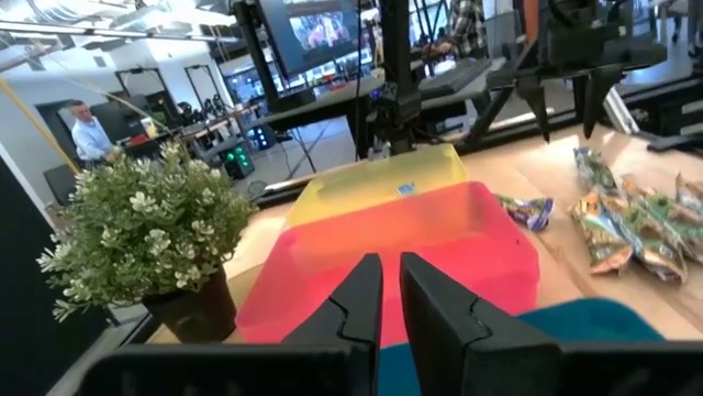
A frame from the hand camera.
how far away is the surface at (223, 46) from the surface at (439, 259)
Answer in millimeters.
Straight line: 5203 mm.
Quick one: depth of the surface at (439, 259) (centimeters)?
Its depth is about 42.0 cm.
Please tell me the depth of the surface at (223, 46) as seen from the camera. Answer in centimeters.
About 477.0 cm.
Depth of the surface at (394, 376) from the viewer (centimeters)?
23.2 cm, roughly.
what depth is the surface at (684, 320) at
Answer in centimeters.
About 26.0 cm from the camera.
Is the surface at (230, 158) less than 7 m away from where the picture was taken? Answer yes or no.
Yes
